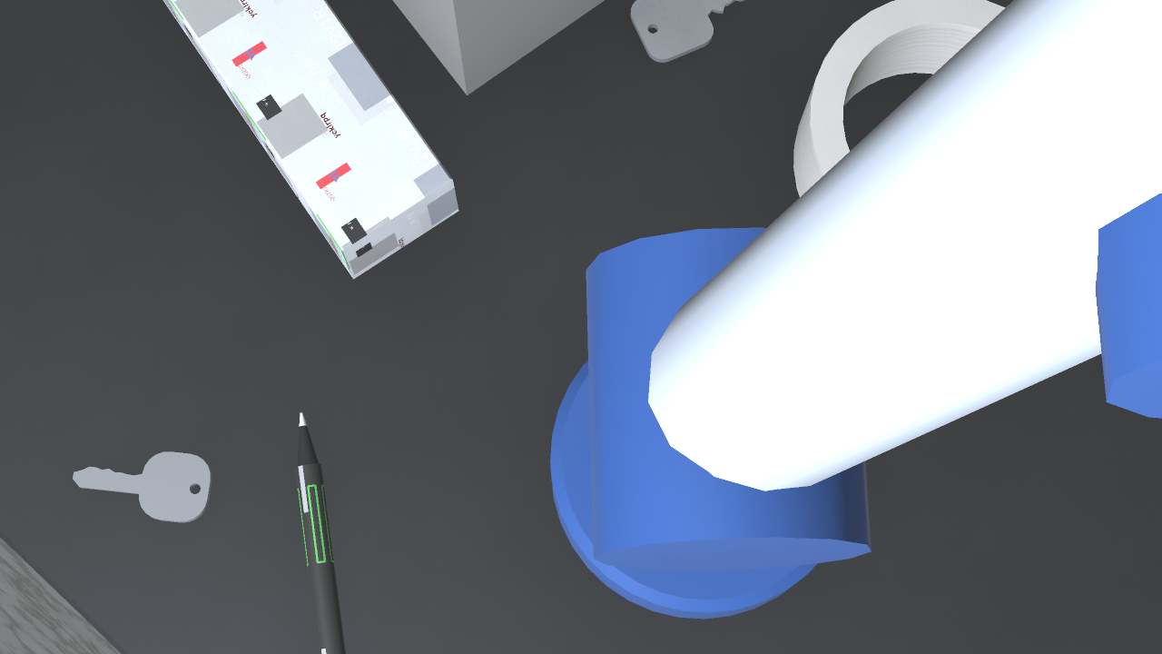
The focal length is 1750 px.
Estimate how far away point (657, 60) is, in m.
0.690
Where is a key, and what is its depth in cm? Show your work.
Position in the image: (159, 485)
Endpoints: (74, 475), (210, 491)
Size in the image = √((210 - 74)² + (491 - 475)²) = 137 px
True size ≈ 5.1 cm
Depth = focal length · true size / size in the image = 1750 · 5.1 / 137 = 65.1 cm
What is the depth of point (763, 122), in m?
0.685
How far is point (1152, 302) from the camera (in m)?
0.262
